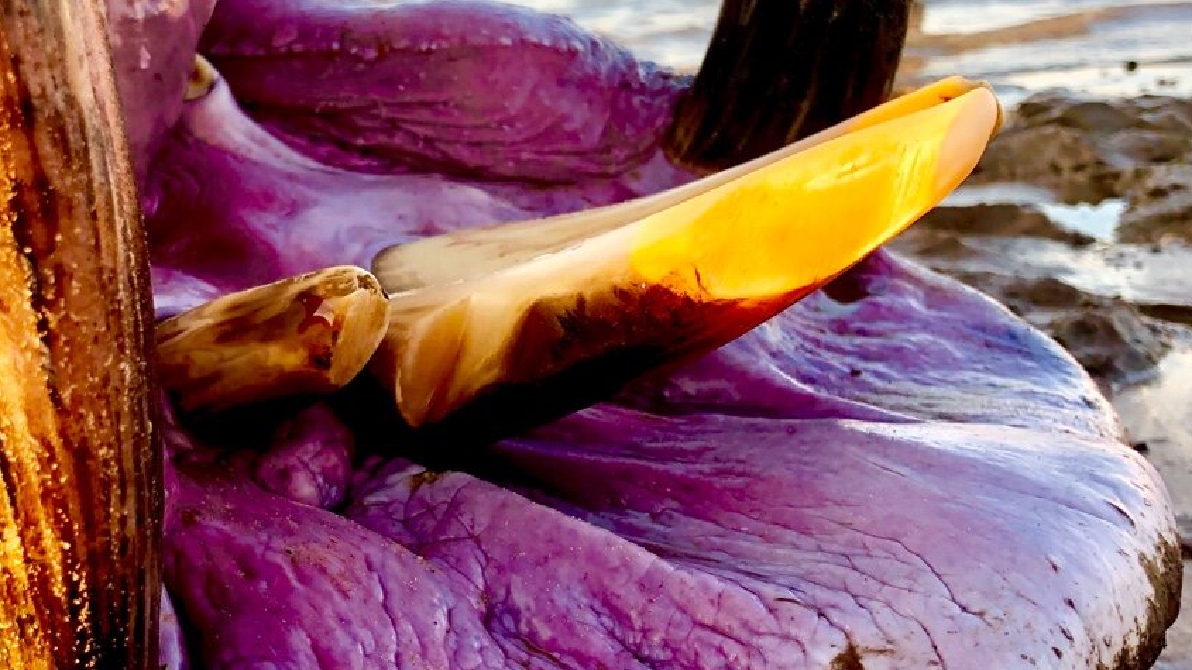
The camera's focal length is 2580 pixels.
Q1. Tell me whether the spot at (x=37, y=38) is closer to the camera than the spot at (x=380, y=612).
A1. yes

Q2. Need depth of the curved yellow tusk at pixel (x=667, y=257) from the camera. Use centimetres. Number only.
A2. 54

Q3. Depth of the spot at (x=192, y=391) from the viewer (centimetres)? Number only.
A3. 56

